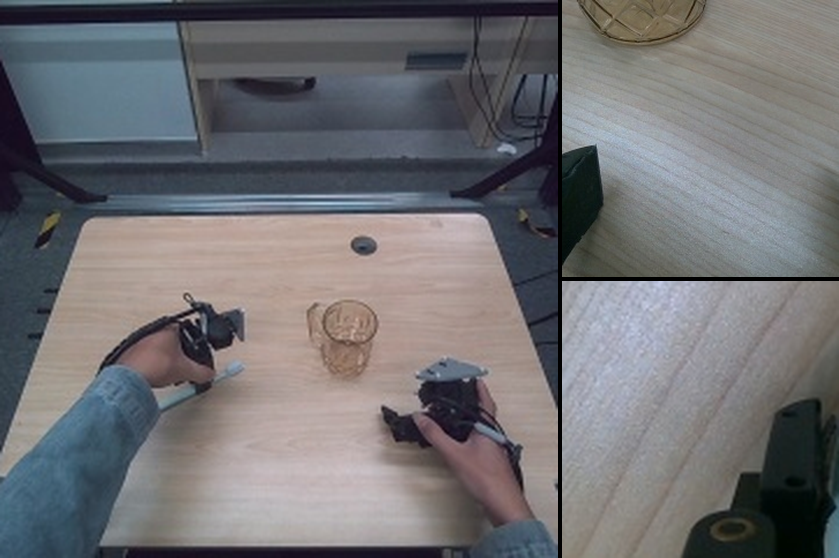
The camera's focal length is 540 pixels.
Estimate the distance that separates point (x=746, y=314) and point (x=629, y=291). In millimeters, please. Tell me briefly.

Estimated: 23 mm.

How far does the camera sit from point (x=691, y=552), in millimeters? Tell me briefly.

It's 69 mm away.

What's the camera's distance to point (x=570, y=331), in millimeters? Tell me briefly.

113 mm from the camera.

depth from camera for point (x=686, y=334)
In millimeters, please. Tell me briefly.

Roughly 109 mm.

